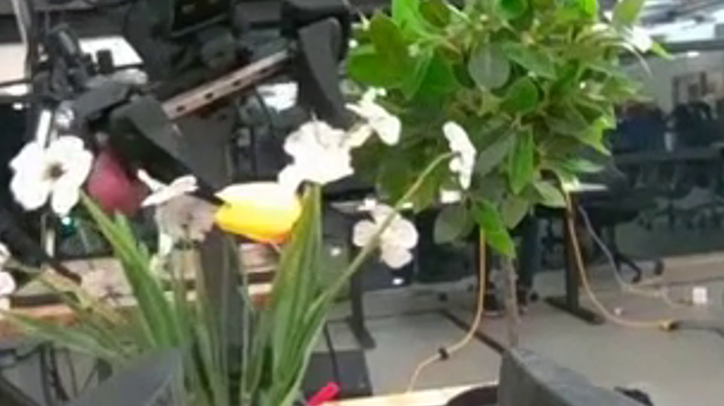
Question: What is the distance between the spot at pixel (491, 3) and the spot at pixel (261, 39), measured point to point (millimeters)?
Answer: 150 mm.

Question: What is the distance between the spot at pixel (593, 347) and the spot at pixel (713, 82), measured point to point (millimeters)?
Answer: 2097 mm.

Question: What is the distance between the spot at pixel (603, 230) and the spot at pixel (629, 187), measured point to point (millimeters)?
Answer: 322 mm.

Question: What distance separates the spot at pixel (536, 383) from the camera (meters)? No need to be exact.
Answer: 0.10 m.

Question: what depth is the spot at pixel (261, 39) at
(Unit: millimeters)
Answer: 484 mm.

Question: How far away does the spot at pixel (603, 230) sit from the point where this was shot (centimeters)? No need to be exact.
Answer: 516 cm.

